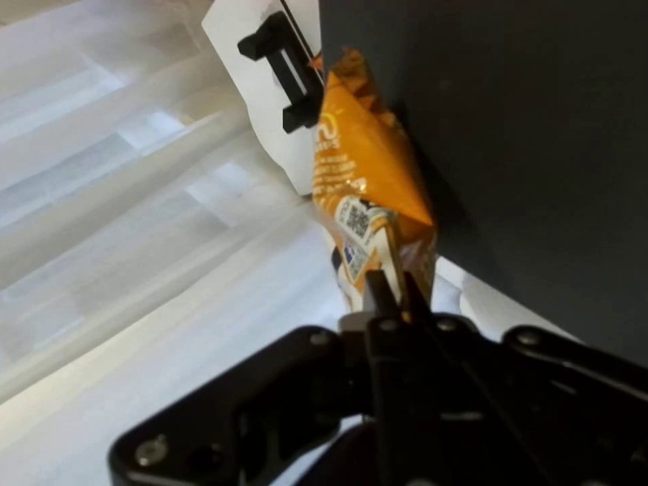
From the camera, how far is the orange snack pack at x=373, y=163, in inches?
Somewhere near 6.7 in.
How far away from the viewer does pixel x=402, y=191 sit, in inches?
Looks like 6.5 in.
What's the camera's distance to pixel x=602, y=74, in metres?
Estimated at 0.177 m.
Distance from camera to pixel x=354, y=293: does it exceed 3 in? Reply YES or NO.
YES
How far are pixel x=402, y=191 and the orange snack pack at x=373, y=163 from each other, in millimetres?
Just about 15 mm.
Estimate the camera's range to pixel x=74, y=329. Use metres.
That's 0.736 m.
